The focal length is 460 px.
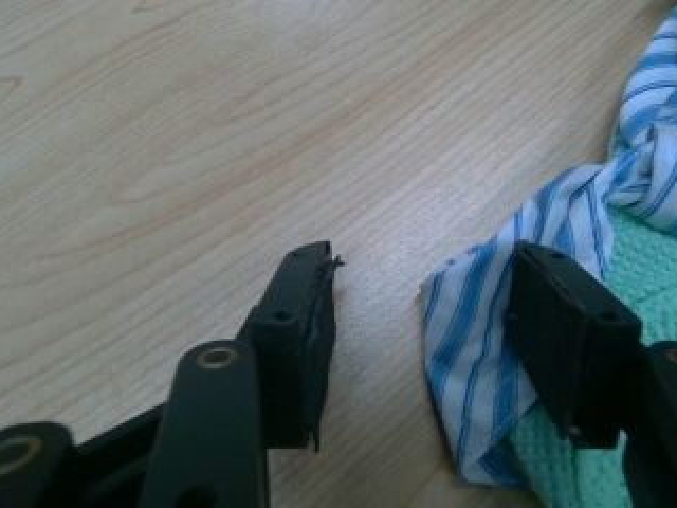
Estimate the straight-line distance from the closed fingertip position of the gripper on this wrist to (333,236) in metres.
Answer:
0.024

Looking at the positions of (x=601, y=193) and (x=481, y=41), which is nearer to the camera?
(x=601, y=193)

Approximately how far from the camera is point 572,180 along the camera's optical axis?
0.100 metres

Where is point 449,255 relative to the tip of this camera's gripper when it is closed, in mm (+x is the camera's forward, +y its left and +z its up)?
(2, -9, 6)

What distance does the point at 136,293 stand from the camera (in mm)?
113

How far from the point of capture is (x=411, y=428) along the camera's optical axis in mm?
101

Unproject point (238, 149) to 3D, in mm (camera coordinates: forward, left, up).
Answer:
(125, 27, 28)

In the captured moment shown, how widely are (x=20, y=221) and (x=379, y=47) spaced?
0.349 feet

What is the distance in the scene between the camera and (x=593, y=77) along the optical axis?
0.129 metres

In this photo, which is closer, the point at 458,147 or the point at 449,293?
the point at 449,293

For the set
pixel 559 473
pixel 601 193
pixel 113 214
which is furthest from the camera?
pixel 113 214

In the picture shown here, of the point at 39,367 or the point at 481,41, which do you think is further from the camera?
the point at 481,41

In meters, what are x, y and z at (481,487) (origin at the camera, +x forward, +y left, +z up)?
(0.097, -0.031, -0.051)

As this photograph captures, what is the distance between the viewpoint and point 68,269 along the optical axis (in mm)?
116

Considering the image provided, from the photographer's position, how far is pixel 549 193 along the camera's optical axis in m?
0.095

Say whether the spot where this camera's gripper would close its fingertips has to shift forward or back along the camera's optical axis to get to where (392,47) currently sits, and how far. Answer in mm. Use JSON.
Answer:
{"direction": "forward", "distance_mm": 22}

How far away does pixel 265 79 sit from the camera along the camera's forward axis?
0.131 metres

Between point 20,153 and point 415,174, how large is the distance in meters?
0.104

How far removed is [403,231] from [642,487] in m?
0.072

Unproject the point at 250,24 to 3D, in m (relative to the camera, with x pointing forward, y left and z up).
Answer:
(0.138, 0.026, 0.068)

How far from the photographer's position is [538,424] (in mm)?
78

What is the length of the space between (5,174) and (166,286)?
0.177 ft

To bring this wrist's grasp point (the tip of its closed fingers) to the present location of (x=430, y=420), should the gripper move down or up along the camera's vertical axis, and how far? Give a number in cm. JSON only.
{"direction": "down", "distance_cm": 3.1}

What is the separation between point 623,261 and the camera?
8.9 cm

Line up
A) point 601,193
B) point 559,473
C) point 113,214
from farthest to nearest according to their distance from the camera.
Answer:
1. point 113,214
2. point 601,193
3. point 559,473

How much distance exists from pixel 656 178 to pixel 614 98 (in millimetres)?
40

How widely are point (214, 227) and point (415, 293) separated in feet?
0.173
